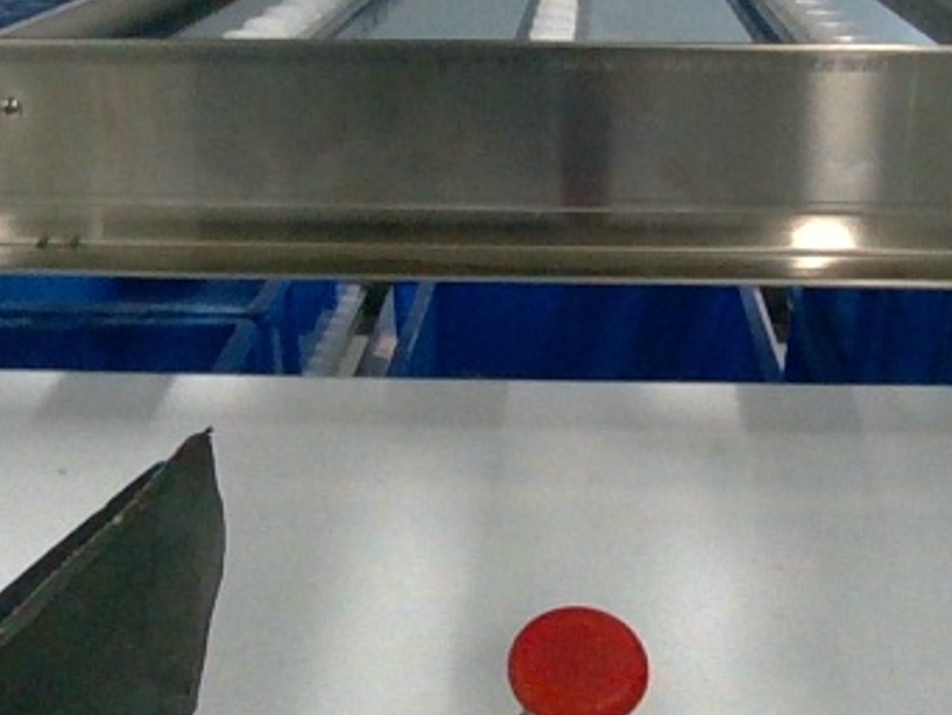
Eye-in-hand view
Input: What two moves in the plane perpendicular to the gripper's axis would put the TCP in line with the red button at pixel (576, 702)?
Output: 0.8 cm left, then 18.3 cm down
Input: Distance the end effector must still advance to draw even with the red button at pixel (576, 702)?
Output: 11.8 cm
